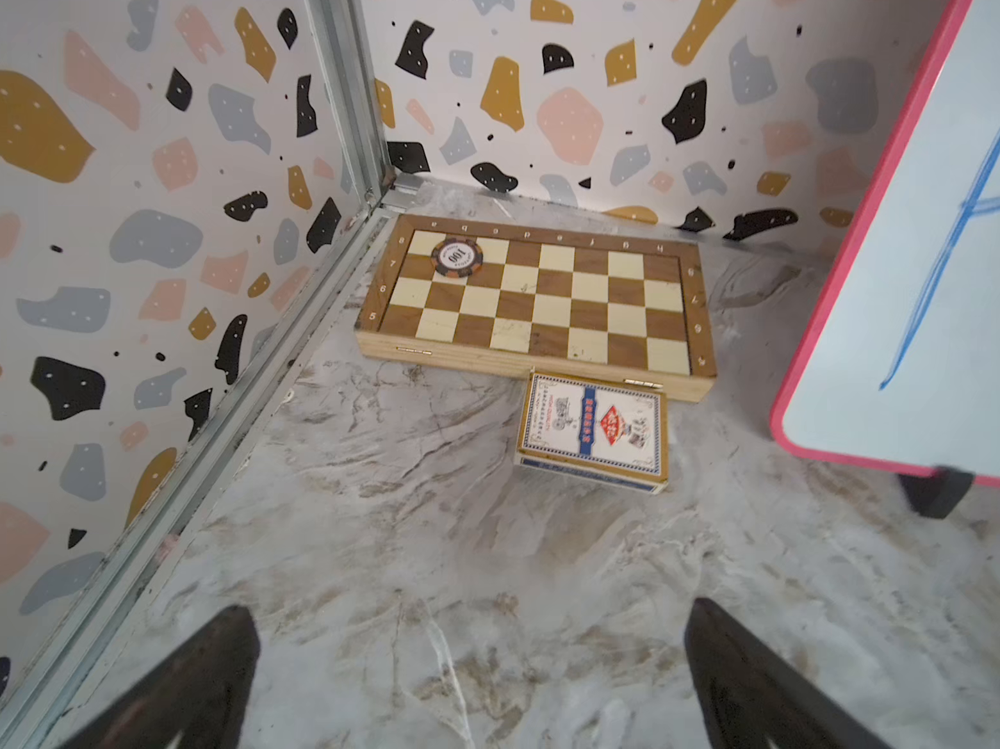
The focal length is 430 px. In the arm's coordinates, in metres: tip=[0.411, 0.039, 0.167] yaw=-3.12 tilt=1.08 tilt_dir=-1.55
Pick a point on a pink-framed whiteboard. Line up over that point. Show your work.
Pink-framed whiteboard: pixel (911, 259)
Where the gripper would land: (471, 671)
Offset right in the image ≈ 0.202 m
Offset up in the image ≈ 0.143 m
Image right, in the arm's axes = (cos(yaw), sin(yaw)) = (cos(-3.12), sin(-3.12)) = (-1.000, -0.022)
Image up, in the arm's axes = (-sin(yaw), cos(yaw)) = (0.022, -1.000)
Move = offset right × image right + offset up × image up = 0.202 × (-1.000, -0.022) + 0.143 × (0.022, -1.000) = (-0.199, -0.147) m
Target = tip + move = (0.411, 0.039) + (-0.199, -0.147) = (0.212, -0.108) m
Length of the move = √((-0.199)² + (-0.147)²) = 0.247 m
Lined up to begin with (within 0.02 m)? 0.247 ≥ 0.02, so no
